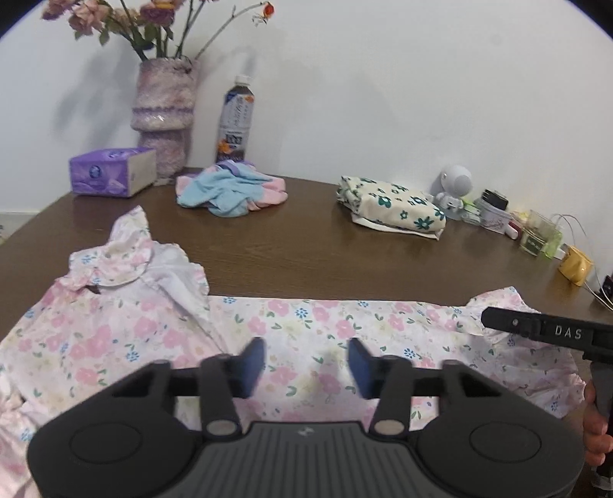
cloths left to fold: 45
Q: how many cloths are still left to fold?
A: 45 cloths
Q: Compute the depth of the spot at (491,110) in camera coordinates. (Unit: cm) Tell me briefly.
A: About 53.3 centimeters.
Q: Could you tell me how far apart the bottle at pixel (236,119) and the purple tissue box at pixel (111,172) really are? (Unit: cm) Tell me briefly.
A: About 25.8 centimeters, straight-line.
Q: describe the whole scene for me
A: A dark brown table against a white wall has a large piece of pink floral fabric spread over its near side. Further back are a vase of flowers, a purple box, a bottle, a blue and pink cloth, a folded cream floral cloth and some small items on the right. Black gripper parts fill the bottom edge, and a hand holds a black tool at the right.
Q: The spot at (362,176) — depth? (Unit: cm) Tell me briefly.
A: Its depth is about 63.7 centimeters.
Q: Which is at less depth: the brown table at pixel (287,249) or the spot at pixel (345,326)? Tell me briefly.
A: Closer: the spot at pixel (345,326)
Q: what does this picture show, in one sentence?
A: A black gripper in front of a dark table with pink floral fabric spread across it and assorted household items along the back.
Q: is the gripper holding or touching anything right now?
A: The black jaws at the bottom are open with nothing held between them, though it's hard to tell if they're touching the floral fabric.
